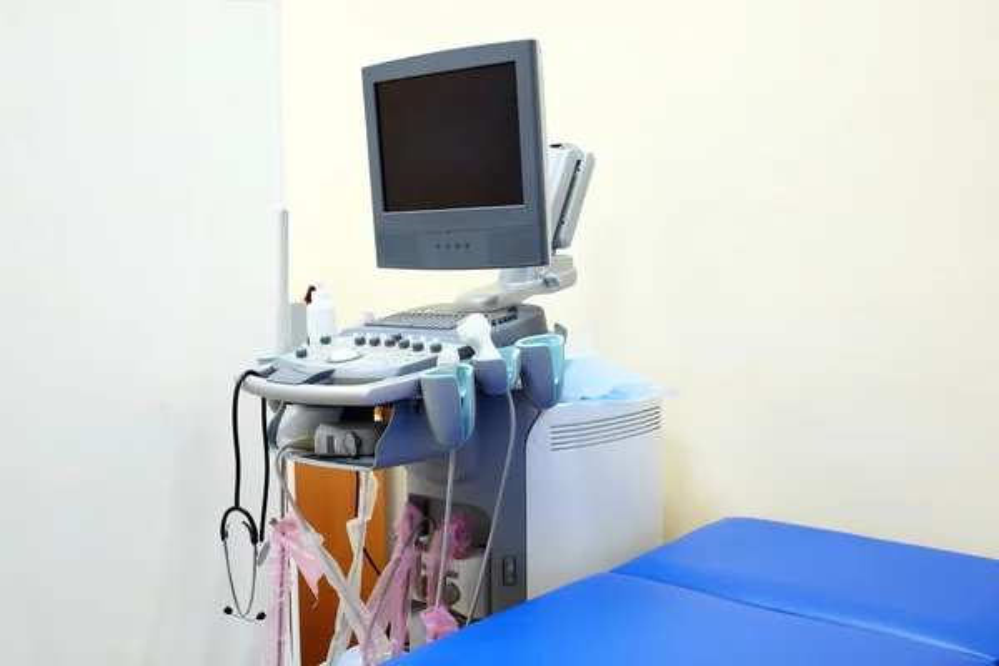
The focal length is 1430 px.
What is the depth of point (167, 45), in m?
2.75
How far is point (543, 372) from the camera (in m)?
2.38
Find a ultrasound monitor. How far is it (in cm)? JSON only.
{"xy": [458, 159], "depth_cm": 257.5}
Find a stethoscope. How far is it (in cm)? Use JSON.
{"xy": [242, 513], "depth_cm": 273.1}
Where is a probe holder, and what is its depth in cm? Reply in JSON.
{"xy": [450, 403], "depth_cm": 223.2}
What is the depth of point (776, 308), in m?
2.88
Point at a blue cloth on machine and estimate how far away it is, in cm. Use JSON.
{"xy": [603, 383], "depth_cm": 266.6}
